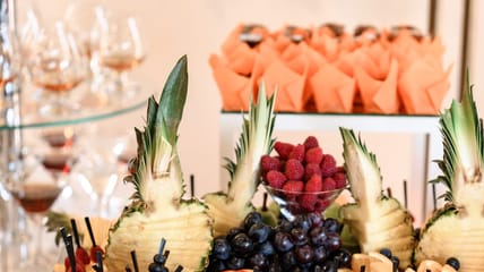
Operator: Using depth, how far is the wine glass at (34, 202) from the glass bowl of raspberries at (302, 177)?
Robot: Approximately 1.8 ft.
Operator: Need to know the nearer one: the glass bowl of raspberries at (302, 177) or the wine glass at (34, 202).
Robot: The glass bowl of raspberries.
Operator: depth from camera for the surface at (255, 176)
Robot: Around 5.2 ft.
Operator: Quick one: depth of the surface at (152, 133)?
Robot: Maybe 4.8 ft.
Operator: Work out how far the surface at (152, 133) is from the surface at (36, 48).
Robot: approx 2.4 ft
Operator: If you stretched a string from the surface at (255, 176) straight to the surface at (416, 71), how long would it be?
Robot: ~1.6 ft
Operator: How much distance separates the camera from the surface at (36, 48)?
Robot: Its depth is about 7.0 ft.
